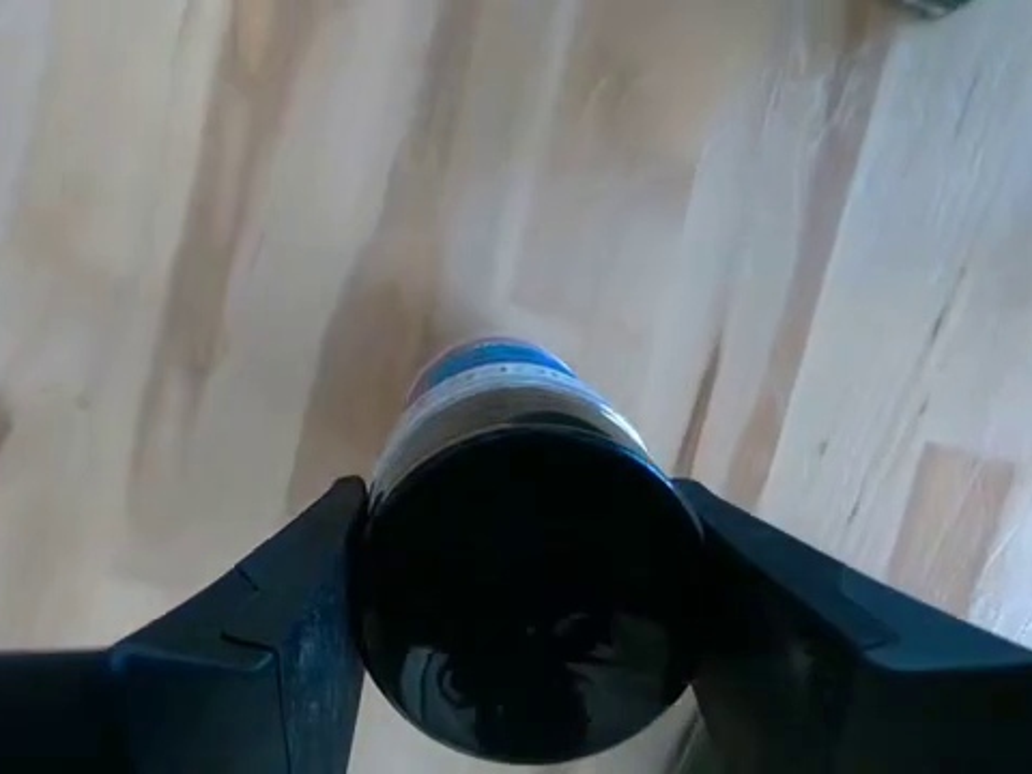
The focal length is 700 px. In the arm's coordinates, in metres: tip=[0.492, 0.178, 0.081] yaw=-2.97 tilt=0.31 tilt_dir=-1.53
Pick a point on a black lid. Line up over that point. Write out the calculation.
Black lid: pixel (523, 557)
Spot straight below the gripper: (521, 510)
Gap right in the picture ≈ -0.003 m
Gap up in the picture ≈ 0.000 m
Picture right, in the arm's axes = (cos(yaw), sin(yaw)) = (cos(-2.97), sin(-2.97)) = (-0.985, -0.171)
Picture up, in the arm's axes = (-sin(yaw), cos(yaw)) = (0.171, -0.985)
Move = gap right × picture right + gap up × picture up = -0.003 × (-0.985, -0.171) + 0.000 × (0.171, -0.985) = (0.003, 0.001) m
New position = tip + move = (0.492, 0.178) + (0.003, 0.001) = (0.495, 0.179) m
Distance to move = √(0.003² + 0.001²) = 0.003 m
Lined up before moving (within 0.02 m)? 0.003 < 0.02, so yes
